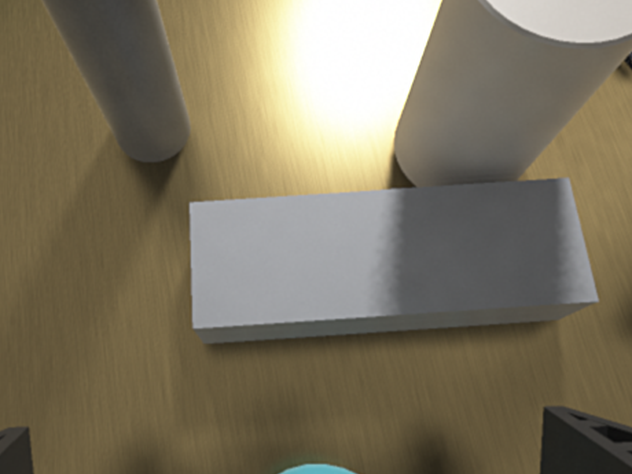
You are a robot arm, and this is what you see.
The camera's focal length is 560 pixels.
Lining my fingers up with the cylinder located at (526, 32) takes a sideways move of 5 centimetres to the right.
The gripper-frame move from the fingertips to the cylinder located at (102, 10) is 4 centimetres to the left, 9 centimetres up and 3 centimetres forward.
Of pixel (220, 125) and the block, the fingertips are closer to the block.
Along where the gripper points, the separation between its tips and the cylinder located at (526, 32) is 1 centimetre.
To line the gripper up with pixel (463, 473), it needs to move 5 centimetres to the right.
